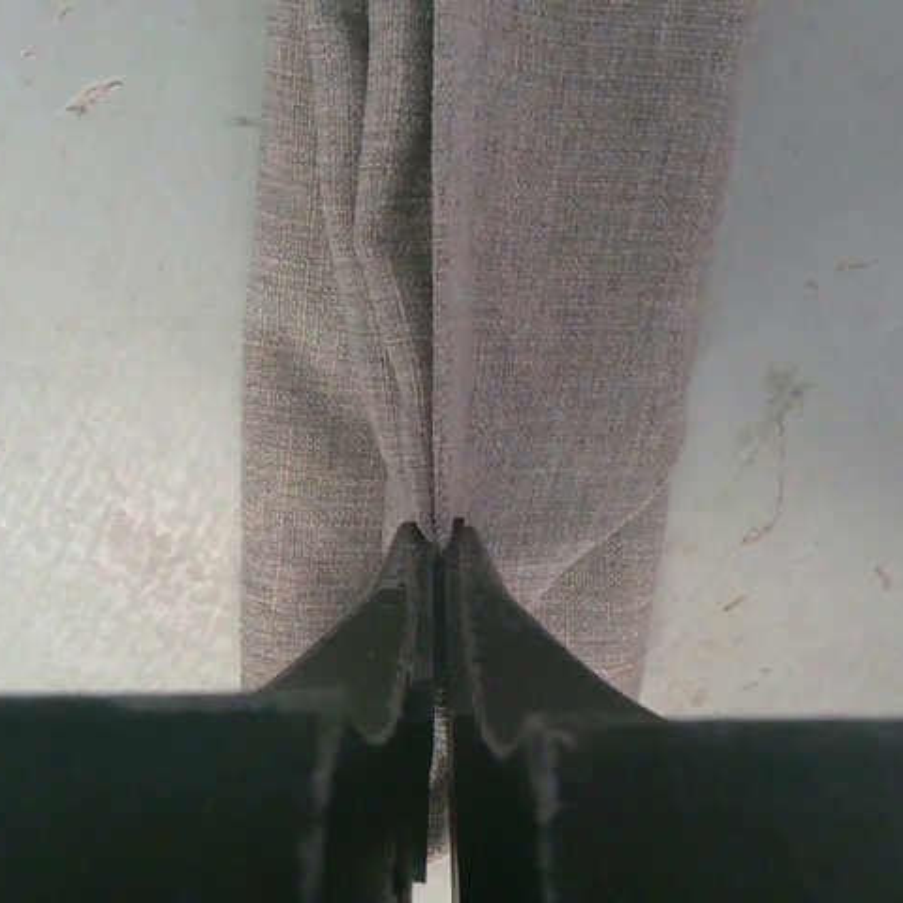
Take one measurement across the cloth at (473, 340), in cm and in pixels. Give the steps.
Actual size ≈ 9.3 cm
Edges: (247, 322), (693, 359)
Apparent size = √((693 − 247)² + (359 − 322)²) = 448 px
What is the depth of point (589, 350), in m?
0.167
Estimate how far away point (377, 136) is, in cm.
14.5
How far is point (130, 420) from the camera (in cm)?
17.1
